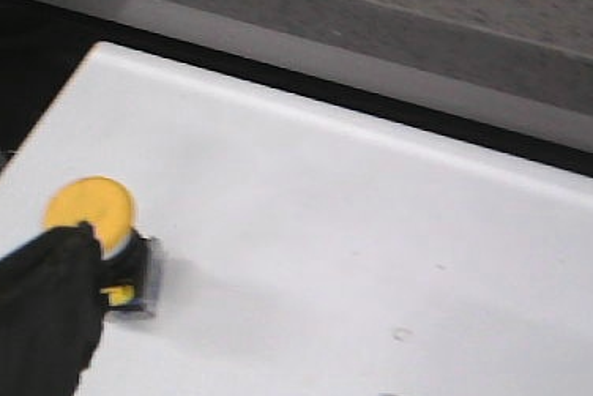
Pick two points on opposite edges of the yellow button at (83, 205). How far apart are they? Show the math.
True size ≈ 3.7 cm
Endpoints: (56, 194), (132, 225)
Apparent size = √((132 − 56)² + (225 − 194)²) = 82 px
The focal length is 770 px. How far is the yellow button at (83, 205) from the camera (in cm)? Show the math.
Depth = focal length × true size / apparent size = 770 × 3.7 / 82 = 34.7 cm
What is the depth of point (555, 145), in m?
0.43
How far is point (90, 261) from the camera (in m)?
0.10
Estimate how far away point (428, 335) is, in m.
0.37
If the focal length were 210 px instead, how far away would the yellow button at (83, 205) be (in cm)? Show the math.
Depth = focal length × true size / apparent size = 210 × 3.7 / 82 = 9.5 cm
